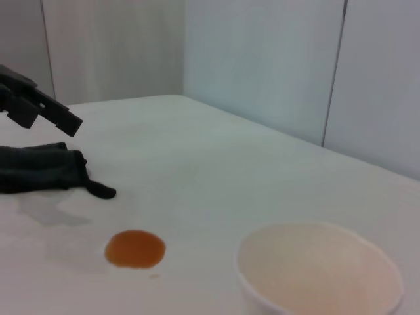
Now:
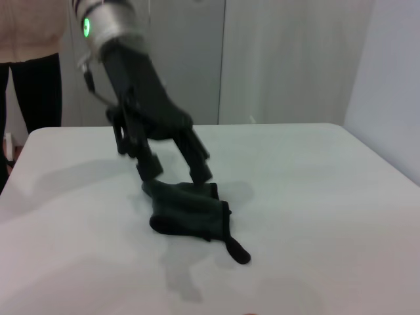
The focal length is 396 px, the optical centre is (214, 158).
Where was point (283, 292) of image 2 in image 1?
[155, 208]
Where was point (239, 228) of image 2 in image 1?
[98, 175]
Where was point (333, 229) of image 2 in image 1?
[191, 159]
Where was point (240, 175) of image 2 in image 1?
[90, 138]
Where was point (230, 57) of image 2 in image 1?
[59, 71]
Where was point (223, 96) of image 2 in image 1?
hidden
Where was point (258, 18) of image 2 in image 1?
[81, 24]
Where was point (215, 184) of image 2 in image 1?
[64, 144]
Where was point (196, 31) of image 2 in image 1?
[14, 48]
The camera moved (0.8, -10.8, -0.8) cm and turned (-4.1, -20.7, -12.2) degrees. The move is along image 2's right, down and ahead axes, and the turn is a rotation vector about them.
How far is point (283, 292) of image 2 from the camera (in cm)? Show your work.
Match in image 1: (155, 208)
Lens distortion: small
With the camera's turn undone = (155, 208) rotated by (4.1, 20.7, 12.2) degrees = (292, 181)
Disparity in y = 181 - 292 = -111 px
Pixels from centre = 181 - 158 = 23 px
Depth = (focal length · move down - pixels from centre · move ahead) / disparity = (396 · (-10.8) - 23 · (-0.8)) / (-111) = (-4276.8 - (-18.4)) / (-111) = -4258.4 / (-111) = 38.4 cm
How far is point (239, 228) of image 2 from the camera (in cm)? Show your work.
Match in image 1: (98, 175)
Lens distortion: small
With the camera's turn undone = (98, 175) rotated by (4.1, 20.7, 12.2) degrees = (245, 137)
Disparity in y = 137 - 228 = -91 px
Pixels from centre = 137 - 158 = -21 px
Depth = (focal length · move down - pixels from centre · move ahead) / disparity = (396 · (-10.8) - (-21) · (-0.8)) / (-91) = (-4276.8 - 16.8) / (-91) = -4293.6 / (-91) = 47.2 cm
